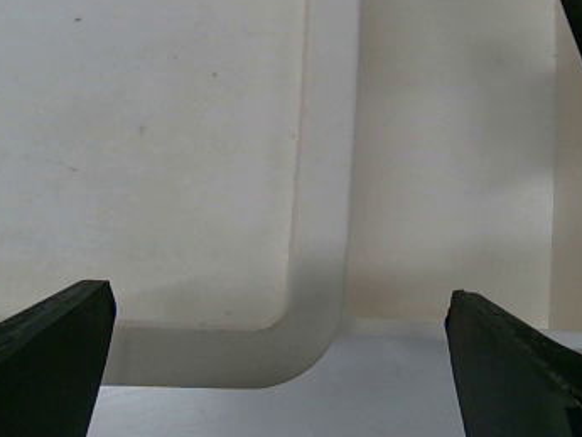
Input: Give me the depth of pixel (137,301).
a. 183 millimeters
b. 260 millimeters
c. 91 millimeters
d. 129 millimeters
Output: a. 183 millimeters
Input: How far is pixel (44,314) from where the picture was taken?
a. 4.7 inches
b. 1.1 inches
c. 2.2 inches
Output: a. 4.7 inches
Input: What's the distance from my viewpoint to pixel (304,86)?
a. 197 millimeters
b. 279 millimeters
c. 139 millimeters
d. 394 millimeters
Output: a. 197 millimeters
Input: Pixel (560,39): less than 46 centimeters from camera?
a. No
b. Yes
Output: b. Yes
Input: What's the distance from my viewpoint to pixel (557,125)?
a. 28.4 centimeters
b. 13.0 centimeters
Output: a. 28.4 centimeters
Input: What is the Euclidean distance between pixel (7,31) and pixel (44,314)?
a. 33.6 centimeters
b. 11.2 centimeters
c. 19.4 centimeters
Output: b. 11.2 centimeters
